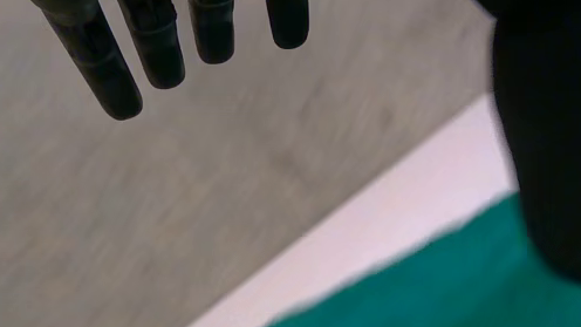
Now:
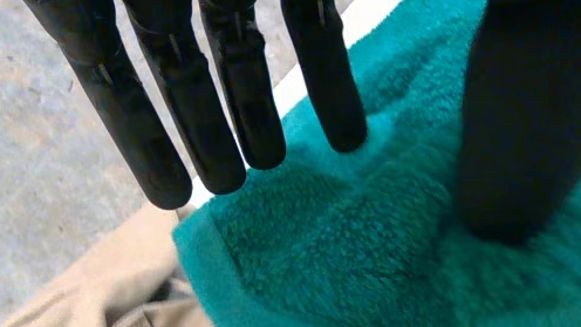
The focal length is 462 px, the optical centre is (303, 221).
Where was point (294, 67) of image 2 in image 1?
[278, 255]
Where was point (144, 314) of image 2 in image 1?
out of view
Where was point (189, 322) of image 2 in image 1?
out of view
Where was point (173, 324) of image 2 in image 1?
out of view
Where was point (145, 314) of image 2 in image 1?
out of view
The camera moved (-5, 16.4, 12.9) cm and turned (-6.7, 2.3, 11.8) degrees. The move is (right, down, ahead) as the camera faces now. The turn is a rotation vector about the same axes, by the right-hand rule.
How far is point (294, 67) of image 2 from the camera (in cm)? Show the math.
Same point in image 1: (278, 255)
Lens distortion: small
Without the rotation = (278, 255) rotated by (6.7, -2.3, -11.8) degrees = (261, 208)
Shift in y = 208 - 67 = 141 px
Pixels from centre = 208 - 221 = -13 px
Depth = (focal length * move down - pixels from centre * move ahead) / shift = (462 * 16.4 - (-13) * 12.9) / 141 = (7576.8 - (-167.7)) / 141 = 7744.5 / 141 = 54.9 cm
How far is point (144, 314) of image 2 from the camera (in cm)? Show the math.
Same point in image 1: out of view, so can't triangulate
Depth by eye: about 18.4 cm
